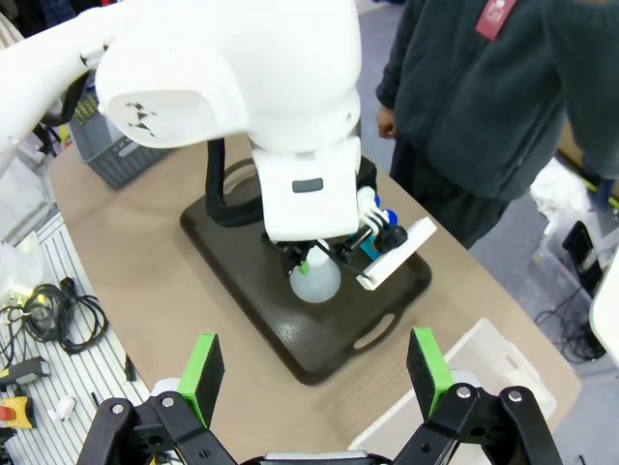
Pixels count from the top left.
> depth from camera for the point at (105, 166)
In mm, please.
607 mm
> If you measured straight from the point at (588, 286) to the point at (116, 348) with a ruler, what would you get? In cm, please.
182.1 cm
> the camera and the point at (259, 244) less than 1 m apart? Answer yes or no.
Yes
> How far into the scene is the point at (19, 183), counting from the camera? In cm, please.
142.9 cm
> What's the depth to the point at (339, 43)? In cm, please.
16.6 cm
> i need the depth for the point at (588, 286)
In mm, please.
1258 mm
